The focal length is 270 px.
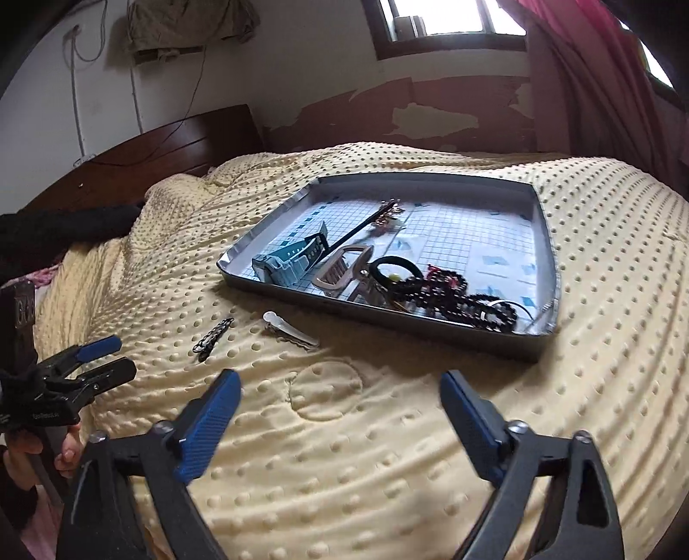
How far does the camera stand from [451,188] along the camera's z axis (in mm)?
317

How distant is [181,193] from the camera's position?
0.668m

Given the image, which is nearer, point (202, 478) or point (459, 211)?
point (202, 478)

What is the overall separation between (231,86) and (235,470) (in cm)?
176.7

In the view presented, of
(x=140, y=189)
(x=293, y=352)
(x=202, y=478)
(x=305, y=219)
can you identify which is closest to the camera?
(x=202, y=478)

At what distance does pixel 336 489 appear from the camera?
0.117m

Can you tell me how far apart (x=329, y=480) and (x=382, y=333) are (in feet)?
0.375

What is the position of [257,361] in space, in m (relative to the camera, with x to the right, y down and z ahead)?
(-0.065, 0.048, 0.199)

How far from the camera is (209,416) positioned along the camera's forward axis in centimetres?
7.7

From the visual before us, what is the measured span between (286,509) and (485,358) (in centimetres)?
15.6

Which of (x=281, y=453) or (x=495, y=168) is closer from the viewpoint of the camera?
(x=281, y=453)

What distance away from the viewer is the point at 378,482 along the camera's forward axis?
11.2 cm

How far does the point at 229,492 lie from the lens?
4.87 inches

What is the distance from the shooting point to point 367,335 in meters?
0.201

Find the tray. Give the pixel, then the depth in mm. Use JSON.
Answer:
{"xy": [545, 241], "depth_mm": 192}

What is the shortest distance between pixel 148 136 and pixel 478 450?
4.893ft

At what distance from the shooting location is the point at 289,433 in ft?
0.504

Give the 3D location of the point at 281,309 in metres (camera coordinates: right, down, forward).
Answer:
(-0.054, 0.008, 0.241)
